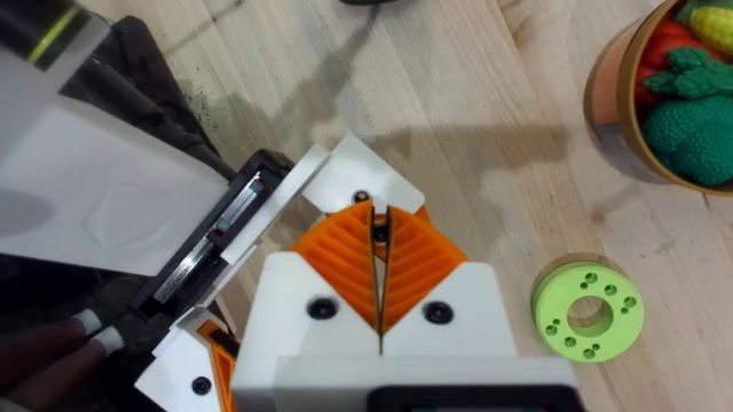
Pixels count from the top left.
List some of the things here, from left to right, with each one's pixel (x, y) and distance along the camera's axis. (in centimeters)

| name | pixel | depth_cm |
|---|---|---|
| brown bowl | [609, 98] | 28.9 |
| green plastic ring | [621, 321] | 35.4 |
| red toy vegetable | [669, 34] | 27.7 |
| green toy broccoli | [691, 134] | 25.8 |

